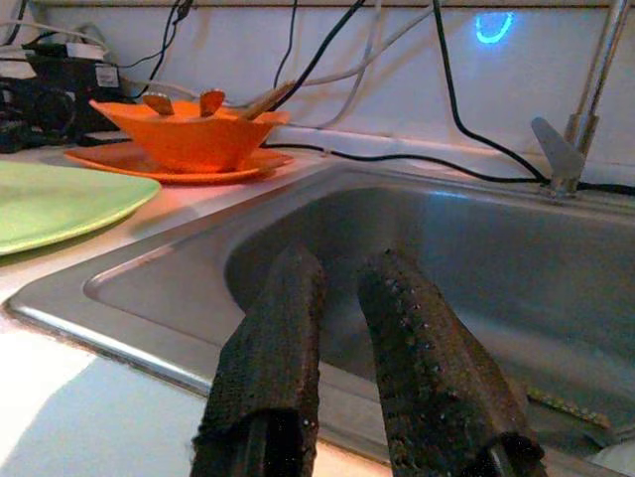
What's the camera depth reading for pixel column 283, row 369 in millimeters?
Answer:
~61 millimeters
What's the camera depth reading for pixel column 628, row 37 in millimeters?
Answer:
~429 millimeters
What's the camera depth reading for pixel column 41, row 180 in millimeters?
Answer:
~346 millimeters
What's the camera depth reading for pixel column 151, row 381 in millimeters?
Answer:
~137 millimeters
What's the camera depth reading for pixel column 302, row 343 in millimeters?
Answer:
~65 millimeters
What's the camera depth reading for pixel column 532, row 394 in millimeters?
Answer:
~413 millimeters
What depth does the camera see pixel column 471, row 182 at in millimeters?
Answer:
~486 millimeters
